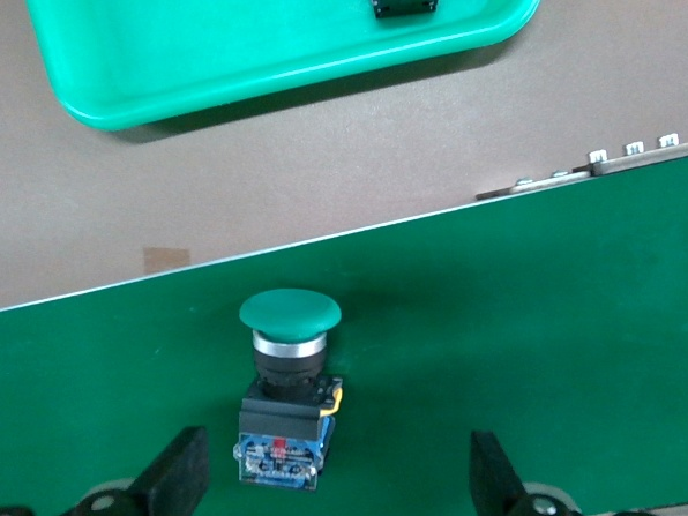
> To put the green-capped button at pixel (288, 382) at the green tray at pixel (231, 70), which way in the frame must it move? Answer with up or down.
Up
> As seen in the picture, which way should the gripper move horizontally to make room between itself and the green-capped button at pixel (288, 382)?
Right
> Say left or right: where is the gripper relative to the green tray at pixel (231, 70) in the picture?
Right
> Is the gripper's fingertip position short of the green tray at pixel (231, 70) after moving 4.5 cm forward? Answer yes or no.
Yes
